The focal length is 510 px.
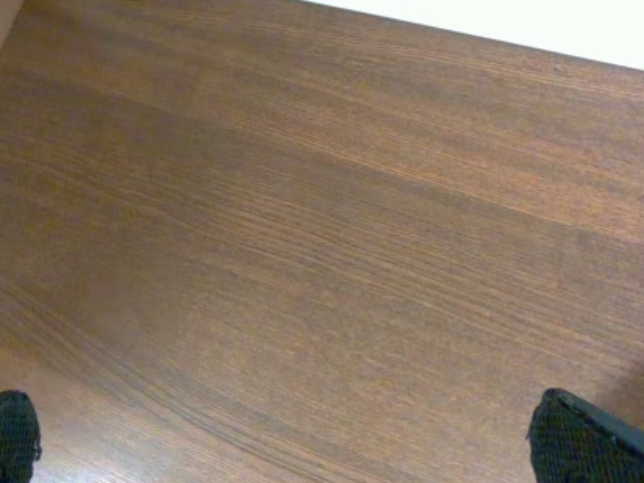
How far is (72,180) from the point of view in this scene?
0.50 m

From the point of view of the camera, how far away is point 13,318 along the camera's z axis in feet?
1.59

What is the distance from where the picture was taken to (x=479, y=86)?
18.19 inches

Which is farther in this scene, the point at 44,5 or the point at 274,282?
the point at 44,5

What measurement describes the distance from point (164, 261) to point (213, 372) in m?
0.11

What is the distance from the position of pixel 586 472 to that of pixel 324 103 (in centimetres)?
43.3

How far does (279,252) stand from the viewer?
18.02 inches

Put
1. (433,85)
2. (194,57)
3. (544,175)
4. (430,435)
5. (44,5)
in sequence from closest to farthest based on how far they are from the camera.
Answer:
(430,435) < (544,175) < (433,85) < (194,57) < (44,5)

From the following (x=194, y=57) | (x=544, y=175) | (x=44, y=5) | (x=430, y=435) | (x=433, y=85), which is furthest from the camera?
(x=44, y=5)

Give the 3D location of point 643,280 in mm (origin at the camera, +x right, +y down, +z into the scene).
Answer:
(252, 31, 413)

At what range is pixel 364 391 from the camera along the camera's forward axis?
1.391 ft

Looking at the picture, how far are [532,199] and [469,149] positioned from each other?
67 mm

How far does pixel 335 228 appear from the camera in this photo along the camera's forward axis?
0.46 meters

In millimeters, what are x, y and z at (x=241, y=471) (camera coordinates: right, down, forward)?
(-68, 194, 425)

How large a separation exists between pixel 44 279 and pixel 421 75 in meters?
0.41

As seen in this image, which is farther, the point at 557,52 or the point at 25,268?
the point at 25,268

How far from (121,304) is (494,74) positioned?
1.324ft

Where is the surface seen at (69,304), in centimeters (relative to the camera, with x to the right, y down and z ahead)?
(-24.5, 6.1, 47.8)

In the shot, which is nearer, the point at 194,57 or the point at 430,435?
the point at 430,435

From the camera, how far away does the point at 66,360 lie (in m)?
0.47

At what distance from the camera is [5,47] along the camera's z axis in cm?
55.1

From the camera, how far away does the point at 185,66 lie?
0.51m

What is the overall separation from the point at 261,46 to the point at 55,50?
9.37 inches
